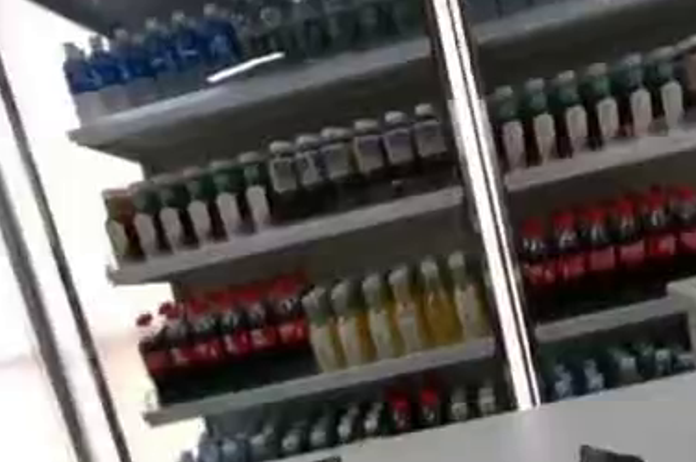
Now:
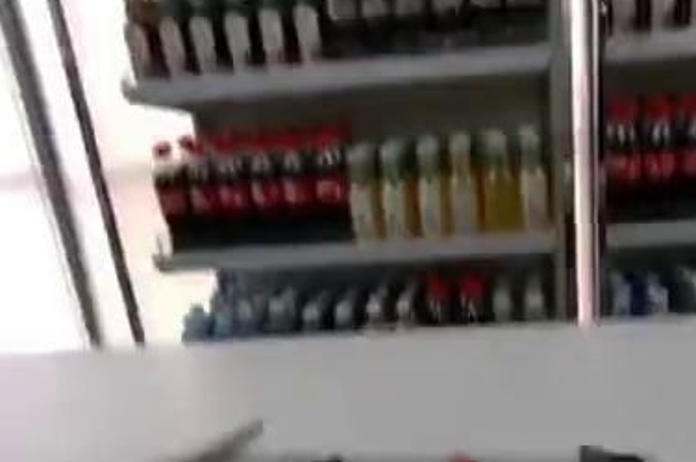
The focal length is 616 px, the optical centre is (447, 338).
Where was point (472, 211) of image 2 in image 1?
[418, 330]
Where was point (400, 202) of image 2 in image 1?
[354, 332]
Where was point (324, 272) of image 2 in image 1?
[297, 403]
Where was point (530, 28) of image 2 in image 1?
[443, 175]
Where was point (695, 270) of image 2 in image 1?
[623, 350]
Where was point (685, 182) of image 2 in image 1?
[594, 278]
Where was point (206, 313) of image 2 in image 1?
[195, 457]
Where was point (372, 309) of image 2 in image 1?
[344, 430]
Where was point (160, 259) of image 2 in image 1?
[149, 414]
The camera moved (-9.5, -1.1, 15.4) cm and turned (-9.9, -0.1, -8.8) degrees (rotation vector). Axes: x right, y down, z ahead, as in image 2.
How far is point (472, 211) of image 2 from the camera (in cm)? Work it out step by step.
Match in image 1: (418, 330)
Lens distortion: small
With the camera's turn undone = (418, 330) rotated by (9.9, 0.1, 8.8) degrees = (428, 218)
Parallax in x = 428 − 472 = -44 px
Pixels from centre = 428 − 447 = -19 px
Depth = (focal length × move right − pixels from centre × move ahead) / parallax = (616 × (-9.5) − (-19) × 15.4) / (-44) = (-5852 − (-292.6)) / (-44) = -5559.4 / (-44) = 126.3 cm
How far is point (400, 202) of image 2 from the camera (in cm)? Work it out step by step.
Match in image 1: (354, 332)
Lens distortion: small
With the camera's turn undone = (354, 332) rotated by (9.9, 0.1, 8.8) degrees = (364, 210)
Parallax in x = 364 − 400 = -36 px
Pixels from centre = 364 − 447 = -83 px
Depth = (focal length × move right − pixels from centre × move ahead) / parallax = (616 × (-9.5) − (-83) × 15.4) / (-36) = (-5852 − (-1278.2)) / (-36) = -4573.8 / (-36) = 127.1 cm
